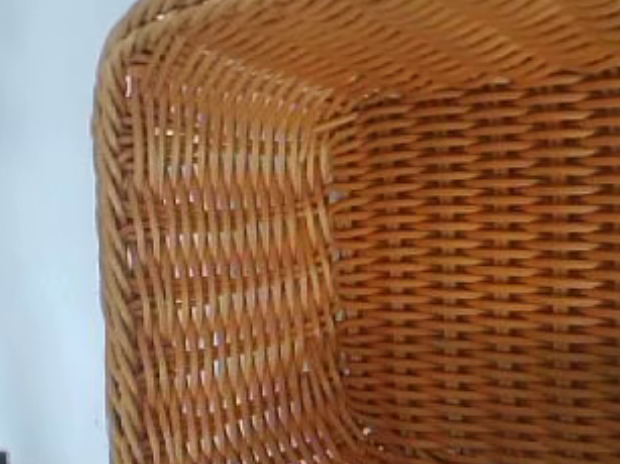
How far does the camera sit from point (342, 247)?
13.75 inches

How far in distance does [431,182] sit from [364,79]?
38 millimetres

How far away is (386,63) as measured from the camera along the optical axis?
309mm

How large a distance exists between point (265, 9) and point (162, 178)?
79 millimetres

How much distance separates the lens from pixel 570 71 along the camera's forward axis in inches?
11.15

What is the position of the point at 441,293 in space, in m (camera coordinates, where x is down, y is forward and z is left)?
(0.019, 0.320, -0.040)

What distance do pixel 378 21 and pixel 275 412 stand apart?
0.454ft

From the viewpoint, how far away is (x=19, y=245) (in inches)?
23.49

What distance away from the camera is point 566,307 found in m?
0.29

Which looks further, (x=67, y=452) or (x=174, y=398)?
(x=67, y=452)

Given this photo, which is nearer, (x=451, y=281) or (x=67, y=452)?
(x=451, y=281)

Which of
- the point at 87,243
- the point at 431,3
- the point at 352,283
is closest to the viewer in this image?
the point at 431,3

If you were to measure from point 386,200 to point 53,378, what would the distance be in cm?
30.4

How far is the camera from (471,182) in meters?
0.31

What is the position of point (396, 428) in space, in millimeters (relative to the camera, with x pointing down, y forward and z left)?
(64, 337, -28)

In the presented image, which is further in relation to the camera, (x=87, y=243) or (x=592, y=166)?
(x=87, y=243)

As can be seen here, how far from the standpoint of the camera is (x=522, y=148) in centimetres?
29.9

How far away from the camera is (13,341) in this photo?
0.61m

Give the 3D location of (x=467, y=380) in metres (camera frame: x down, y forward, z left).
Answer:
(0.045, 0.315, -0.048)

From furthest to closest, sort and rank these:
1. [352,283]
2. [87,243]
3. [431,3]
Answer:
[87,243] → [352,283] → [431,3]

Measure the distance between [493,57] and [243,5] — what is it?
2.69 inches

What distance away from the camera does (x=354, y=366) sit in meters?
0.35
